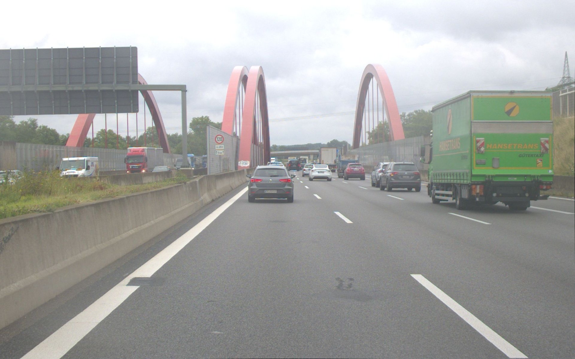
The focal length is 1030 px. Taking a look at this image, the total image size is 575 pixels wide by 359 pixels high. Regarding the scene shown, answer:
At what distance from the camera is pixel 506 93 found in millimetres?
30569

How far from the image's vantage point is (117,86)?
76556mm

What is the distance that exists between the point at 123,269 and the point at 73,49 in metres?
65.0

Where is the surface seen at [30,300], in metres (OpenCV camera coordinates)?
(-2.48, 1.20, 9.98)

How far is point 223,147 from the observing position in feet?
260

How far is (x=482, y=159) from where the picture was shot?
31.0 m

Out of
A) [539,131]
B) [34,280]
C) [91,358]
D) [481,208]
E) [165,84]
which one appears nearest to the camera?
[91,358]

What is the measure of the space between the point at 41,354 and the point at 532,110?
2458cm

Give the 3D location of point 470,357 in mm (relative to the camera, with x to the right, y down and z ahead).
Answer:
(1470, 1435, 8178)

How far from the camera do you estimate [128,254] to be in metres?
16.2

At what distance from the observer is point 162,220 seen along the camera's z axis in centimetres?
2132

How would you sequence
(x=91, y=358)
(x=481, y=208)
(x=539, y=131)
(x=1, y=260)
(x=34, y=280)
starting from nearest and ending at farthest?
(x=91, y=358) < (x=1, y=260) < (x=34, y=280) < (x=539, y=131) < (x=481, y=208)

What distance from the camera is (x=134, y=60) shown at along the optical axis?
254 ft

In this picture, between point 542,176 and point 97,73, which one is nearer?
point 542,176

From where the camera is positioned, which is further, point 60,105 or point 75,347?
point 60,105

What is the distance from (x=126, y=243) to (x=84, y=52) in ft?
208

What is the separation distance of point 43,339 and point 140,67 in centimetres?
6962

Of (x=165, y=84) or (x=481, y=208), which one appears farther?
(x=165, y=84)

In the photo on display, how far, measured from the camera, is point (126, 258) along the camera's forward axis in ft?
51.9

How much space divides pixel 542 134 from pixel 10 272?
23346 mm

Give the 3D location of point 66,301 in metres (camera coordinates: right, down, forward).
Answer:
(-2.39, 1.37, 11.20)

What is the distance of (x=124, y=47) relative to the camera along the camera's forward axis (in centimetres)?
7727

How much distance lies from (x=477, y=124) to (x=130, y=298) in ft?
72.6
